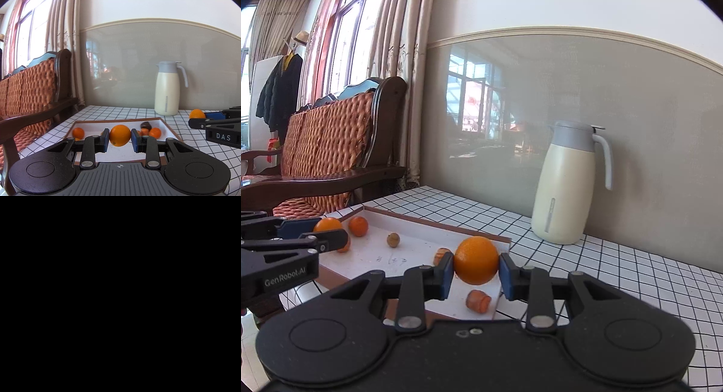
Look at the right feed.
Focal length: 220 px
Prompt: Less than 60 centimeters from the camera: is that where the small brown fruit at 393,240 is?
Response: yes

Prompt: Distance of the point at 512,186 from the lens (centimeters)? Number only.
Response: 67.6

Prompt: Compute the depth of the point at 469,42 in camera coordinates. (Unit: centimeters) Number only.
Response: 62.8

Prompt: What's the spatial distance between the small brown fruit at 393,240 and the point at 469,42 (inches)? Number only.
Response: 26.5

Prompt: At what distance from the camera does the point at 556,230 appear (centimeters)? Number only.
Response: 47.5

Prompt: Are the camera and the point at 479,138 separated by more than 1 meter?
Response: no

